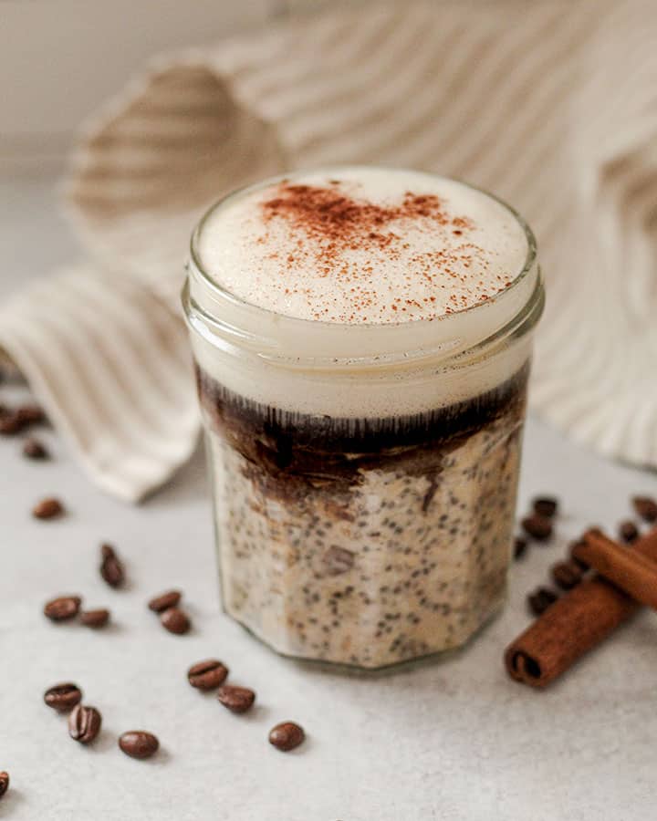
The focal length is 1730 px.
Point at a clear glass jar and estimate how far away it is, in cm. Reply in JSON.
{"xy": [359, 472], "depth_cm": 39.9}
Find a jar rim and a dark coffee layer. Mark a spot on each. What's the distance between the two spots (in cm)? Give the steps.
Jar rim: pixel (336, 335), depth ≈ 38.0 cm
Dark coffee layer: pixel (347, 433), depth ≈ 39.4 cm
Gap in the image plane ≈ 2.2 cm
Depth gap = 39.4 - 38.0 = 1.4 cm
Distance = √(gap in the image plane² + depth gap²) = √(2.2² + 1.4²) = 2.6 cm
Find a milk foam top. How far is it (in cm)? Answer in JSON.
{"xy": [361, 245], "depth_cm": 40.2}
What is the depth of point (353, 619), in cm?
42.8
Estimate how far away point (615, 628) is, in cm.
45.3
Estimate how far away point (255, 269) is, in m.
0.40
